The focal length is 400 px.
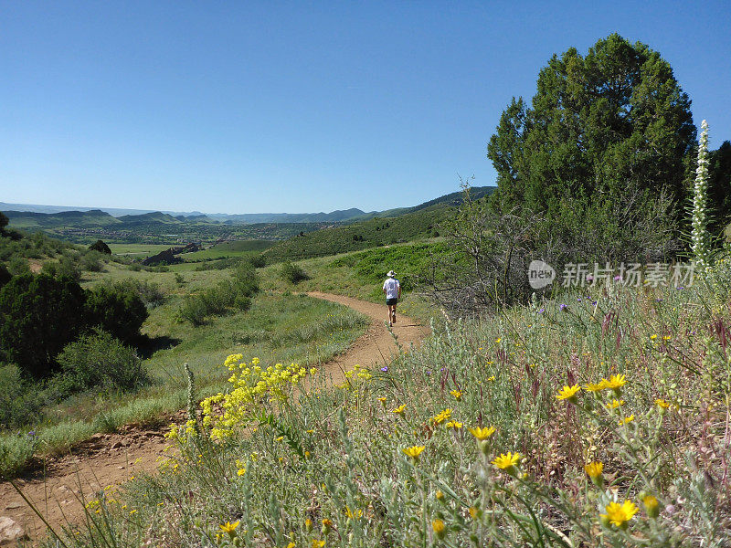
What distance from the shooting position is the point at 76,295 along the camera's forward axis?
1800cm

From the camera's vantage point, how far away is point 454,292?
8.99 meters

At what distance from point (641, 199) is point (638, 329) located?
9423mm

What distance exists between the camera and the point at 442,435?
5.74 feet

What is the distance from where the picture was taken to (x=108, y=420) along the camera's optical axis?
693 cm

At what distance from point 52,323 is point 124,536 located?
17754mm

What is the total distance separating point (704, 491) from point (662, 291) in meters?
4.14

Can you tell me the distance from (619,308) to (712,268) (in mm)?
1968

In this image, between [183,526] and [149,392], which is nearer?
[183,526]

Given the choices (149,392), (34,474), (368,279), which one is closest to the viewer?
(34,474)

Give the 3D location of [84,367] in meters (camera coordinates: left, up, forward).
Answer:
(8.53, -2.84, 12.19)

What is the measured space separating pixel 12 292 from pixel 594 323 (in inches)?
830

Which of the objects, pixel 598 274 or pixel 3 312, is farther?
pixel 3 312

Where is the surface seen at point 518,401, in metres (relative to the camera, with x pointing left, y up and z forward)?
(-0.84, -0.70, 2.20)

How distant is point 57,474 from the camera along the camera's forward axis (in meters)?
5.71

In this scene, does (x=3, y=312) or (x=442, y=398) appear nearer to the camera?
(x=442, y=398)

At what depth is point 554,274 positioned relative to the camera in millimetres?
7539

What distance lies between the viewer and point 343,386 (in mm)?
3150

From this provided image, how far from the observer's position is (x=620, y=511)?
0.74m

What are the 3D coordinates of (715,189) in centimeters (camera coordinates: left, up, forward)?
(-1076, 260, 1236)

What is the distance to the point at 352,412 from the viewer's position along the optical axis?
2.89 m

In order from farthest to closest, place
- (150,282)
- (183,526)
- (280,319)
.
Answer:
(150,282) > (280,319) > (183,526)

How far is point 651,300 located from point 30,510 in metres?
6.84
